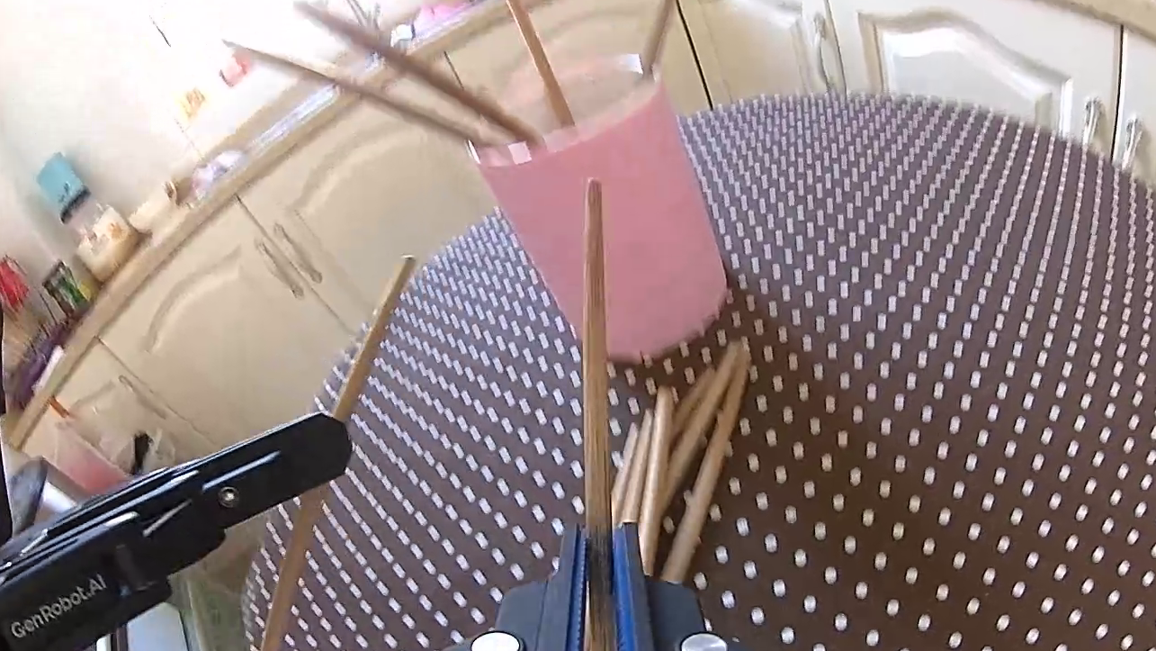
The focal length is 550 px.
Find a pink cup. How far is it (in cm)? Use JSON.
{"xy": [663, 258], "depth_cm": 21.7}
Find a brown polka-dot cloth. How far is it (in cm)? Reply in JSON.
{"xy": [1017, 482], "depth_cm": 14.7}
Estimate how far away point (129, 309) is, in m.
0.763
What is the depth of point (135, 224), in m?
0.982
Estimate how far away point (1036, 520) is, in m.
0.136
